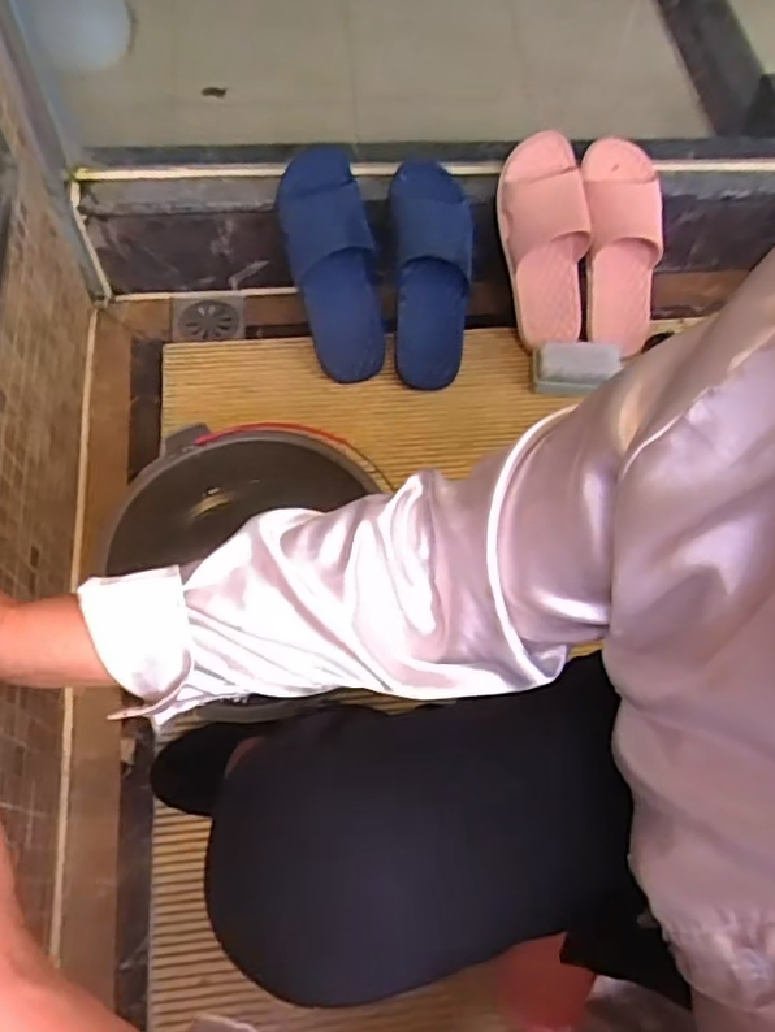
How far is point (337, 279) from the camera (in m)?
0.967
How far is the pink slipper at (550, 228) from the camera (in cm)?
101.8
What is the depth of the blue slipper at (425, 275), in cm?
103.0
